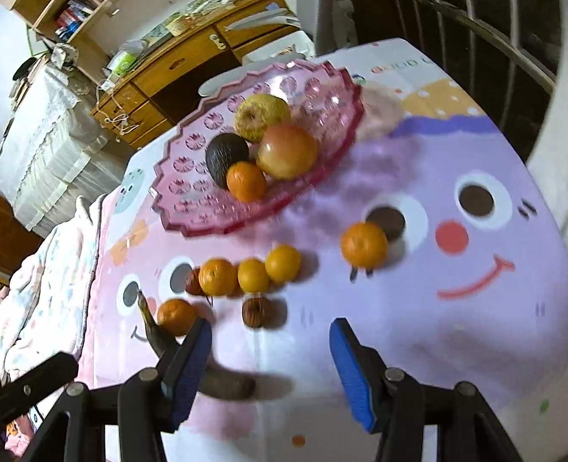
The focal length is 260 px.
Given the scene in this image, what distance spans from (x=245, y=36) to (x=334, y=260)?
1.12 meters

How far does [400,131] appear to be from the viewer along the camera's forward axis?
0.907 feet

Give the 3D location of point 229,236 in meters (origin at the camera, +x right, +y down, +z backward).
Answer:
(-0.064, 0.007, -0.307)

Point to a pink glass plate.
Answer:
(183, 170)

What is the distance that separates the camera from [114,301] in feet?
1.17

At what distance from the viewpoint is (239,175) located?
10.78 inches

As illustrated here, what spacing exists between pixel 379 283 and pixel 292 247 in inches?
3.34

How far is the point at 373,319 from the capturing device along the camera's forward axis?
0.20 m

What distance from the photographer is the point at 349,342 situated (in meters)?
0.10

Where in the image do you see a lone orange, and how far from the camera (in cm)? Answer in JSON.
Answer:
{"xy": [364, 245], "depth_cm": 20.3}

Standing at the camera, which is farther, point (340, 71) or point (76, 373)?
point (340, 71)

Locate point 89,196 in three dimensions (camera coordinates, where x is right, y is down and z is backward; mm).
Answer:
(-1348, -273, -1458)

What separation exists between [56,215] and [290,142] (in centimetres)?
220.8

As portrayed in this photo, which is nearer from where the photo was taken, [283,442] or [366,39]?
[283,442]

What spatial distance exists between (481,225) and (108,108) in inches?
61.19

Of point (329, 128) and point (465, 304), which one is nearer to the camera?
point (465, 304)

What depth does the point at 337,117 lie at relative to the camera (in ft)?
0.88

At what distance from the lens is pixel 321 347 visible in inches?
8.29

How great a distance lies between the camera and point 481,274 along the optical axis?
0.18 meters
